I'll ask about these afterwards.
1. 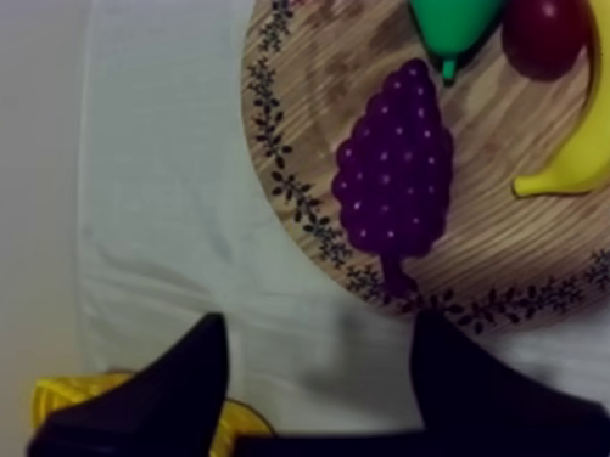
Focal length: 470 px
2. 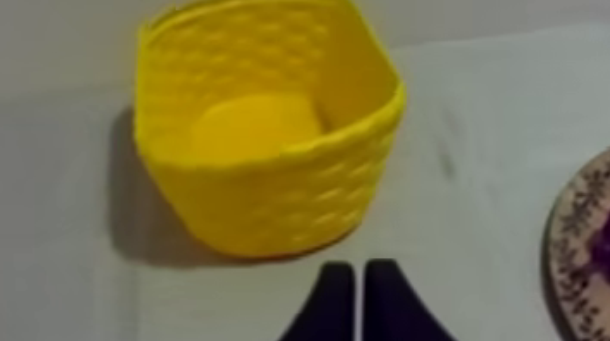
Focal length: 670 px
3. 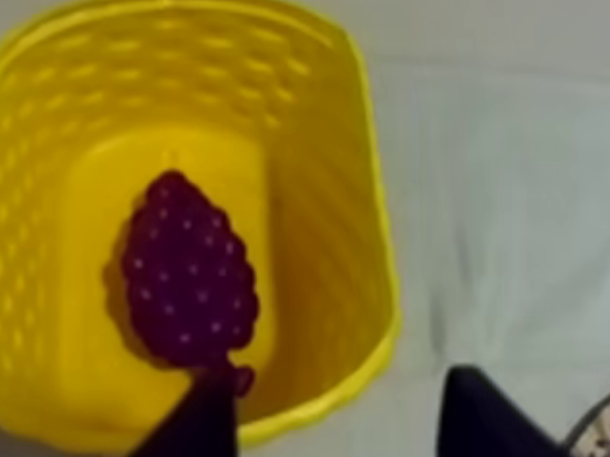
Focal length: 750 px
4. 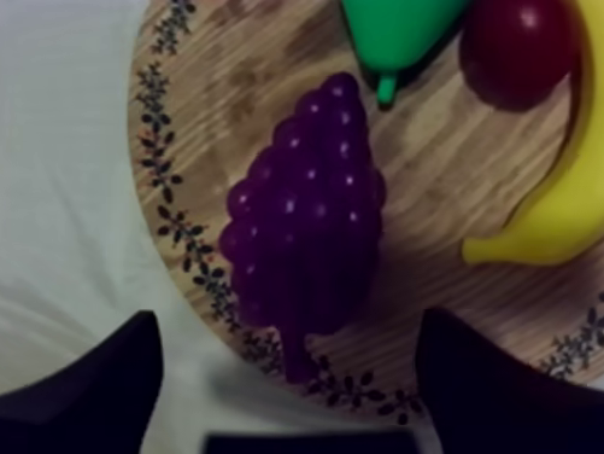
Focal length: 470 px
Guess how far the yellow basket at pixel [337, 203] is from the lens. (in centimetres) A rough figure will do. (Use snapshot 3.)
38 centimeters
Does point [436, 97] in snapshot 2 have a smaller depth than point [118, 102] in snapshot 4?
No
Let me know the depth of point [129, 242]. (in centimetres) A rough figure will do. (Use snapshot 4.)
28 centimeters
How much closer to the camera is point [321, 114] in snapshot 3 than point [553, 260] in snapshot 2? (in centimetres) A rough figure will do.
6 centimeters
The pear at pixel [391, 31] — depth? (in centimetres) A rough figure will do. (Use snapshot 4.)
18 centimeters
